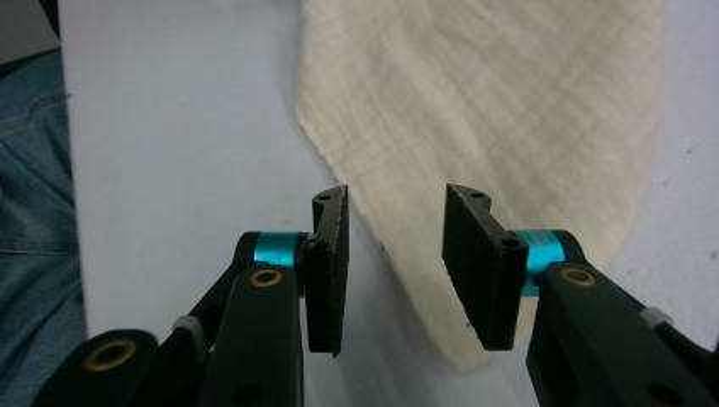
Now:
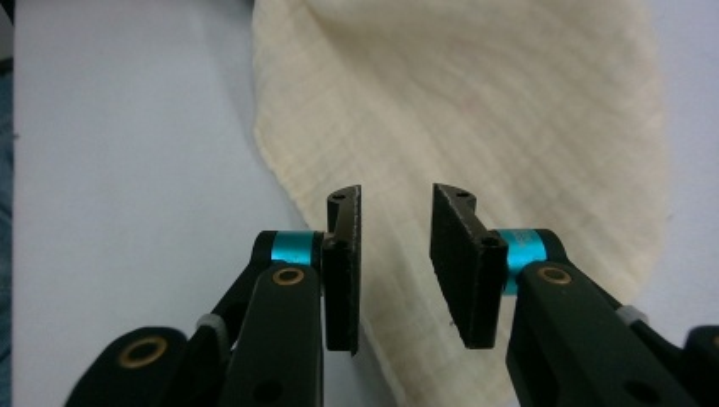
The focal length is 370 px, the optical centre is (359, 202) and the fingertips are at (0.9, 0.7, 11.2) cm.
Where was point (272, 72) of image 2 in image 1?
[309, 31]
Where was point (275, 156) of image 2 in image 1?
[306, 113]
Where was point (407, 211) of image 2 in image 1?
[433, 163]
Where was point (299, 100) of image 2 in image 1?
[330, 58]
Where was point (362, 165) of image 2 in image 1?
[387, 122]
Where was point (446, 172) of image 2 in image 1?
[472, 121]
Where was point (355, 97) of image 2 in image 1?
[381, 53]
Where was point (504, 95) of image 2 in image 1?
[532, 34]
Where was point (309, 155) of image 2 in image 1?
[338, 112]
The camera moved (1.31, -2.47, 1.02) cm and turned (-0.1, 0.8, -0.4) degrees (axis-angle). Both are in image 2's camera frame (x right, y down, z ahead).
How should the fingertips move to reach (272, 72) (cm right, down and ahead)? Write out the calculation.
In image 1: (309, 31)
Lens distortion: small
With the camera's turn undone = (309, 31) rotated by (0.1, -0.8, 0.4) degrees = (305, 30)
Shift in y = 30 − 72 = -42 px
Pixels from centre = 30 − 202 = -172 px
Depth = (focal length × move down − pixels from centre × move ahead) / shift = (370 × (-2.47) − (-172) × 1.02) / (-42) = (-913.9 − (-175.44)) / (-42) = -738.46 / (-42) = 17.6 cm
Right of the camera = (x − centre x) × depth / focal length = (272 − 359) × 17.6 / 370 = -4.1 cm
Down from the camera = (y − centre y) × depth / focal length = (72 − 202) × 17.6 / 370 = -6.2 cm
Offset = (right, down, depth) − fingertips = (-4.1, -6.2, 17.6) − (0.9, 0.7, 11.2) = (-5.0, -6.9, 6.4) cm
Between the fingers? no
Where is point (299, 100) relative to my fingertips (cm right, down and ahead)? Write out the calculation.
In image 1: (330, 58)
Lens distortion: small
With the camera's turn undone = (330, 58) rotated by (0.1, -0.8, 0.4) degrees = (326, 57)
Shift in y = 57 − 100 = -43 px
Pixels from centre = 57 − 202 = -145 px
Depth = (focal length × move down − pixels from centre × move ahead) / shift = (370 × (-2.47) − (-145) × 1.02) / (-43) = (-913.9 − (-147.9)) / (-43) = -766 / (-43) = 17.8 cm
Right of the camera = (x − centre x) × depth / focal length = (299 − 359) × 17.8 / 370 = -2.9 cm
Down from the camera = (y − centre y) × depth / focal length = (100 − 202) × 17.8 / 370 = -4.9 cm
Offset = (right, down, depth) − fingertips = (-2.9, -4.9, 17.8) − (0.9, 0.7, 11.2) = (-3.8, -5.6, 6.6) cm
Between the fingers? no
